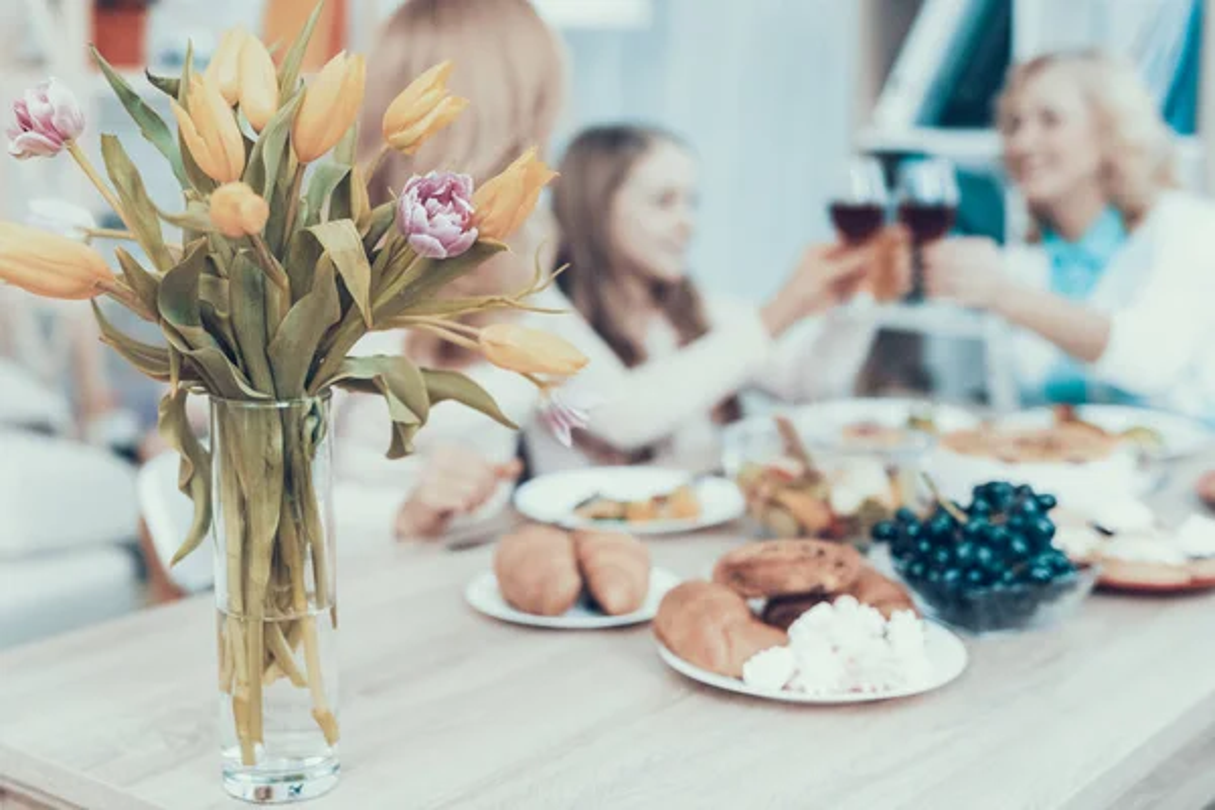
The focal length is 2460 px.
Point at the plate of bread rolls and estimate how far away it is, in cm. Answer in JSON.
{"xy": [804, 628], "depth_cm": 198.1}
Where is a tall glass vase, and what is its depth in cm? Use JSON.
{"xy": [276, 600], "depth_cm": 180.1}
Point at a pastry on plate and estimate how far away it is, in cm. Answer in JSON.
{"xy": [788, 568], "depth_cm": 204.3}
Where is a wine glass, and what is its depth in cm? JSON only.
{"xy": [926, 207], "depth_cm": 281.6}
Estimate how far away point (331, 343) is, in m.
1.79
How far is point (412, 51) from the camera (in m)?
3.06
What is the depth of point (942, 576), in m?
2.11
